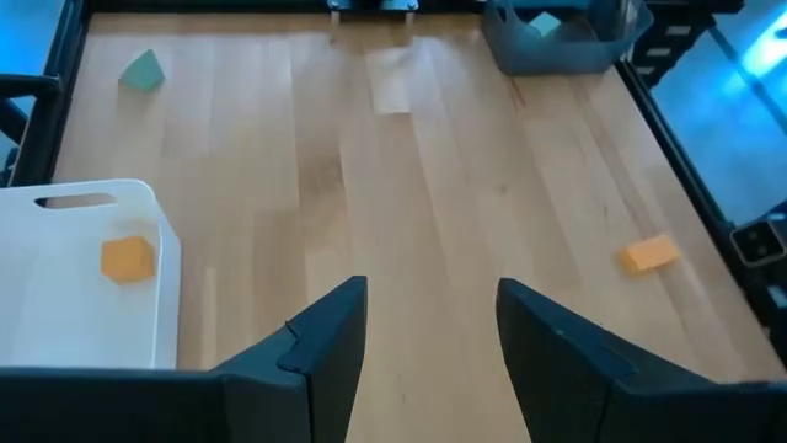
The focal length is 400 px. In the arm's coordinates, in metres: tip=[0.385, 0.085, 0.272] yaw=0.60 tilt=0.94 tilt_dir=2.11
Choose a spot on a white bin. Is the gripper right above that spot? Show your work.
White bin: at (80, 321)
Going straight down, the gripper lands at: (383, 427)
Gap right in the image: about -0.269 m
Gap up in the image: about 0.078 m
Image right, in the arm's axes = (cos(yaw), sin(yaw)) = (cos(0.60), sin(0.60)) = (0.825, 0.565)
Image up, in the arm's axes = (-sin(yaw), cos(yaw)) = (-0.565, 0.825)
Move = gap right * image right + gap up * image up = -0.269 * (0.825, 0.565) + 0.078 * (-0.565, 0.825) = (-0.266, -0.088) m
Target = tip + move = (0.385, 0.085) + (-0.266, -0.088) = (0.119, -0.003) m
Length of the move = sqrt((-0.266)^2 + (-0.088)^2) = 0.280 m
Lined up (within 0.02 m)? 0.280 >= 0.02, so no
